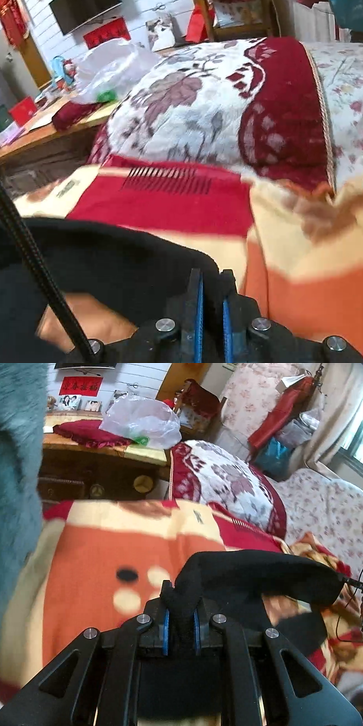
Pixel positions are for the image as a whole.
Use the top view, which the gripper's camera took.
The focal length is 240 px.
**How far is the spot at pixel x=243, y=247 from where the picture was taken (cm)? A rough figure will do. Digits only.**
26

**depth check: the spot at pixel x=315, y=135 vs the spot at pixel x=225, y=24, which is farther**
spot at pixel x=225, y=24

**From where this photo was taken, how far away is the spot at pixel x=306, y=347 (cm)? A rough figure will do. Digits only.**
6

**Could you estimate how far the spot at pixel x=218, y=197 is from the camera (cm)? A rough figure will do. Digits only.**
34

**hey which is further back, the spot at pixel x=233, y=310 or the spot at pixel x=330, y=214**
spot at pixel x=330, y=214

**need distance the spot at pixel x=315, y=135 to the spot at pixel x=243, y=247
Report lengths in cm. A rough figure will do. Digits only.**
21

